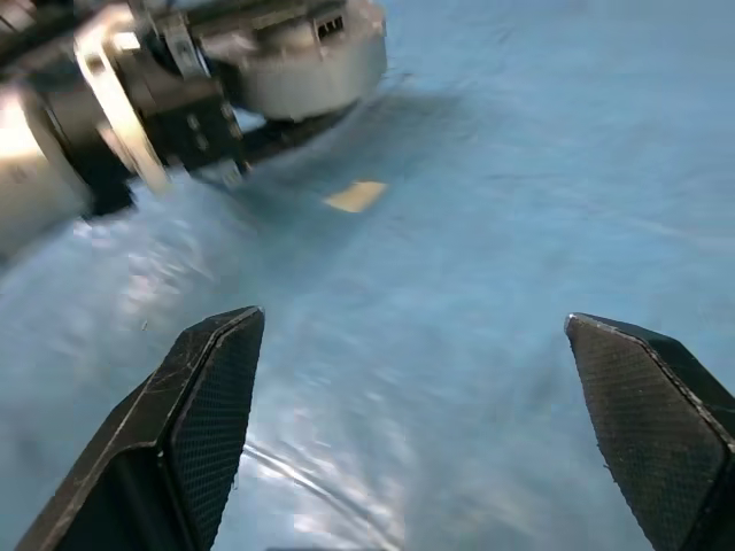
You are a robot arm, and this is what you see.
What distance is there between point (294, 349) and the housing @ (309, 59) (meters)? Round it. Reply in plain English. Between point (294, 349) and the housing @ (309, 59), the distance is 0.13 meters.
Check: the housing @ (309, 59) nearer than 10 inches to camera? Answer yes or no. yes
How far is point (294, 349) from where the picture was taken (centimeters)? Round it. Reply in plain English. The camera is separated from point (294, 349) by 19 centimeters.
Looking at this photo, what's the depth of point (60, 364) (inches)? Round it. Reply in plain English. Relative to the camera, point (60, 364) sits at a depth of 10 inches.
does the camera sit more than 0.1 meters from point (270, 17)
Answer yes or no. yes
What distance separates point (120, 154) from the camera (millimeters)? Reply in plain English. Relative to the camera, point (120, 154) sits at a depth of 182 millimeters.
